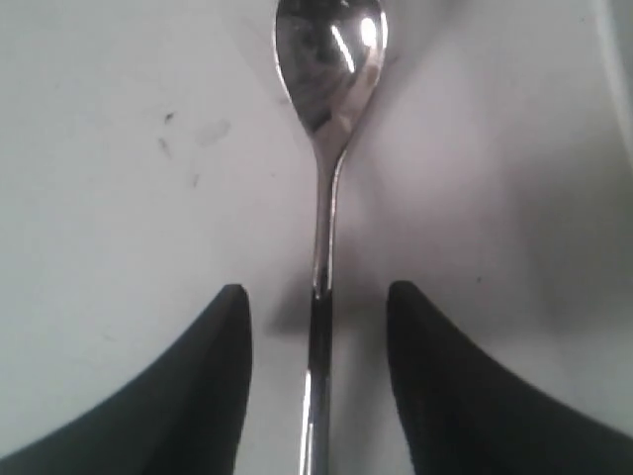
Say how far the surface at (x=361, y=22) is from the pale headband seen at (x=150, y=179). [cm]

pale headband not found

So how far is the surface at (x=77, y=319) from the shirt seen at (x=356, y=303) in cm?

no shirt visible

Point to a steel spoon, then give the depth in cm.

(x=328, y=90), 12.9 cm

